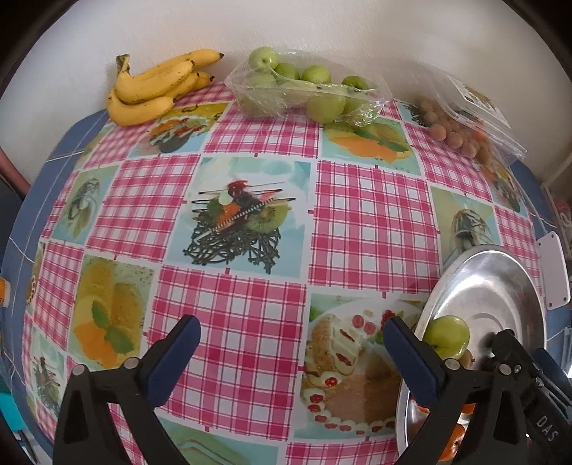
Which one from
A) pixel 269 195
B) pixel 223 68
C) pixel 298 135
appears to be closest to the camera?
pixel 269 195

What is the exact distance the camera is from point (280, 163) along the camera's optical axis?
7.84 inches

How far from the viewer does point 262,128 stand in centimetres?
22.0

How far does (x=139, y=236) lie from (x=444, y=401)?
0.783ft

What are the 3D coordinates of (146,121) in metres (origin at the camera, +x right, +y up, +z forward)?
(-0.218, 0.198, 0.236)

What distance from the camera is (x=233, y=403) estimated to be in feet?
0.42

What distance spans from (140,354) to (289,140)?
0.25m

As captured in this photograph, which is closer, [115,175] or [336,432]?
[336,432]

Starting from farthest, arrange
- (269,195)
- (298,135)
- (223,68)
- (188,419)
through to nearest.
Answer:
(223,68), (298,135), (269,195), (188,419)

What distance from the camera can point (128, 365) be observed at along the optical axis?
58 millimetres

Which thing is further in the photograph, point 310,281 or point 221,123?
point 221,123

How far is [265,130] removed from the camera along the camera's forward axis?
21.9cm

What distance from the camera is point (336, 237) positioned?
0.571 ft

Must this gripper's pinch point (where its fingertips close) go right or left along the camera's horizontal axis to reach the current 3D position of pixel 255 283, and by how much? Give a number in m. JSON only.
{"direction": "left", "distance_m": 0.025}

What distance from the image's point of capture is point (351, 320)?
15.0 cm

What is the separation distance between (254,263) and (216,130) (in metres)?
0.17

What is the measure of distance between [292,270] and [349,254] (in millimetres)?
47

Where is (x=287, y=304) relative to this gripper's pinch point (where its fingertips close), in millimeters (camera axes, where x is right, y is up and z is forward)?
(-1, -3, 24)

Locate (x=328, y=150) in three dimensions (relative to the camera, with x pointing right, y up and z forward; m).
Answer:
(0.039, 0.104, 0.206)

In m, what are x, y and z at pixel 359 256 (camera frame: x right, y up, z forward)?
(0.055, -0.004, 0.169)

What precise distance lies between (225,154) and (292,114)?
3.49 inches

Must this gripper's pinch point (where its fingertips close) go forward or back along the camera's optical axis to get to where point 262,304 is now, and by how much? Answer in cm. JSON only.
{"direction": "forward", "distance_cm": 2.4}

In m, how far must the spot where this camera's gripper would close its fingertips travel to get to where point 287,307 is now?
0.02

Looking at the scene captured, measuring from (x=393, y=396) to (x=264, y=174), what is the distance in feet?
0.72

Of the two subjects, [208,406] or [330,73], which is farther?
[330,73]

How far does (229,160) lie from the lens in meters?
0.20

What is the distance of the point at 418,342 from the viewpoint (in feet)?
0.25
